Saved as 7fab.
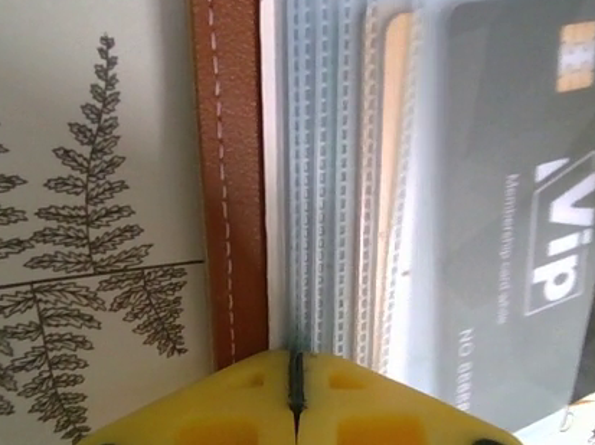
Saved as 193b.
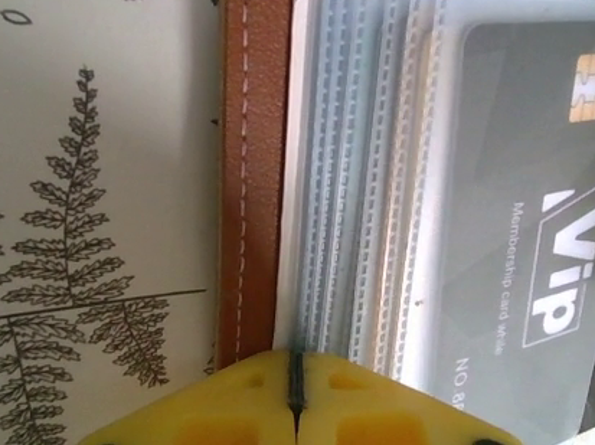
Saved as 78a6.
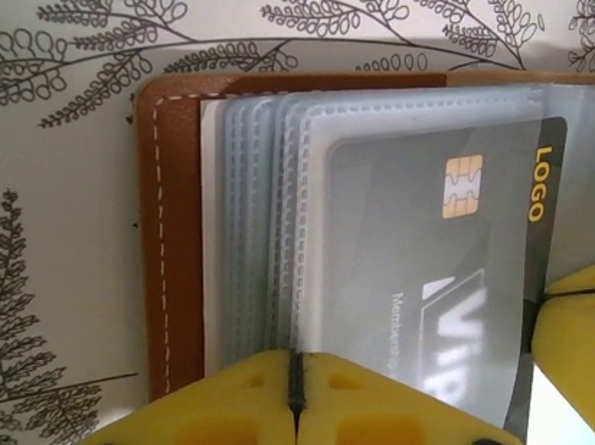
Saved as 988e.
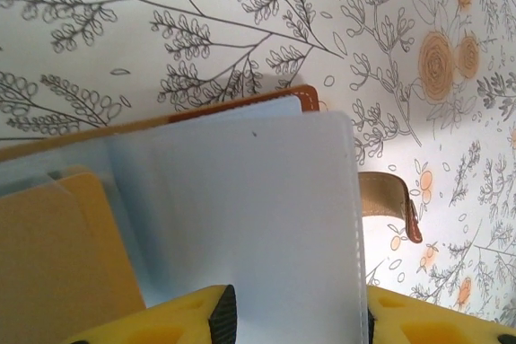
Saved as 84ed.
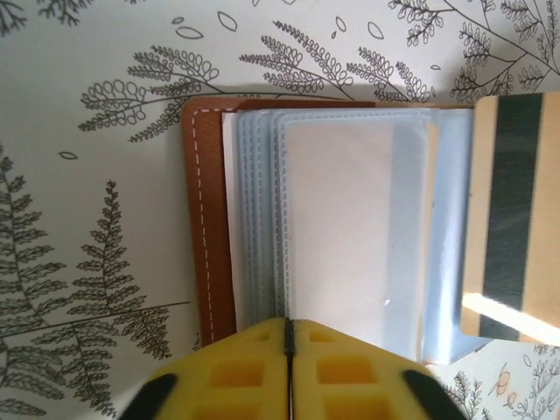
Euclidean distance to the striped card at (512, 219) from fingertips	7.8 cm
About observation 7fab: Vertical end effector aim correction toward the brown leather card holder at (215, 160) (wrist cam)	up
